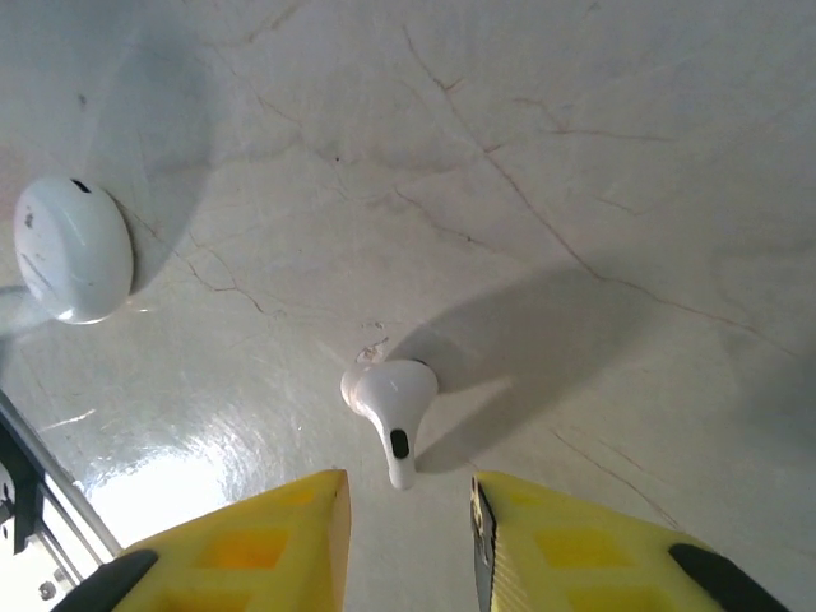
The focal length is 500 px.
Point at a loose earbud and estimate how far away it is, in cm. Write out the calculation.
Position in the image: (389, 394)
Endpoints: (375, 429), (439, 392)
Size in pixels = √((439 − 375)² + (429 − 392)²) = 74 px
True size ≈ 1.6 cm
Distance from the camera = focal length × true size ÷ size in pixels = 500 × 1.6 ÷ 74 = 10.8 cm
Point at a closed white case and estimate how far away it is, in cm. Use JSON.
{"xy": [73, 249], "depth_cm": 15.2}
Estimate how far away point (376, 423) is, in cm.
10.5
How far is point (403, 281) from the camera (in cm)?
11.0
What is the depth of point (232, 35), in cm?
12.3
